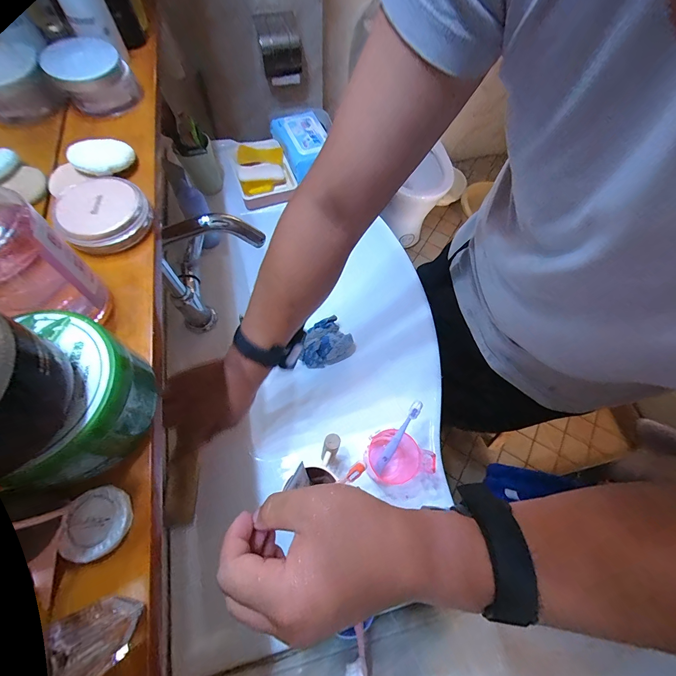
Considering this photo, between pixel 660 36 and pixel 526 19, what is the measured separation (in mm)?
66

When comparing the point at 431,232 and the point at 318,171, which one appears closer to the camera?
the point at 318,171

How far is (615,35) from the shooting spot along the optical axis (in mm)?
165

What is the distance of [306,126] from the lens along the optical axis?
29.13 inches

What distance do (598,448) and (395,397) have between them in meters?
1.231

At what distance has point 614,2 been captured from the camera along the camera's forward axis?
15.7 centimetres

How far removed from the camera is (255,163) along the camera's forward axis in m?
0.739

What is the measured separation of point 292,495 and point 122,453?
11.3 cm

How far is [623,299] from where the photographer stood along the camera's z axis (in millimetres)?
240

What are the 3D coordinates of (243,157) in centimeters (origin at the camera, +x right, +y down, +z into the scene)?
(-22.6, -43.0, 75.2)

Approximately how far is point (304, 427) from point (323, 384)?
12.1 centimetres

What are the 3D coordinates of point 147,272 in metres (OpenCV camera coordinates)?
(-0.167, -0.058, 0.278)

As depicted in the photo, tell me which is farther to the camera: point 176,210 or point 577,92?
point 176,210

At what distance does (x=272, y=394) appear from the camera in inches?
26.51

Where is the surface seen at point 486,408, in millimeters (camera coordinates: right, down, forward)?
(327, 156, 696)

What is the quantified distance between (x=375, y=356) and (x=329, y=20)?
3.974ft

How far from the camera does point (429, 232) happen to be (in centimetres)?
176.2

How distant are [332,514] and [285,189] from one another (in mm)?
704

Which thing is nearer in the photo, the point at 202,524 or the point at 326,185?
the point at 326,185

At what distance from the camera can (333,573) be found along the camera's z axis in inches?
7.22

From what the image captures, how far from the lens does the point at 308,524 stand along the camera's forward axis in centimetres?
20.2

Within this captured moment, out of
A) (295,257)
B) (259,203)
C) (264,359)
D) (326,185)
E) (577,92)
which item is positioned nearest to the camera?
(577,92)

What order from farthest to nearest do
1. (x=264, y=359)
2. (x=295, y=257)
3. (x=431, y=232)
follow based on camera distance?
(x=431, y=232) → (x=264, y=359) → (x=295, y=257)
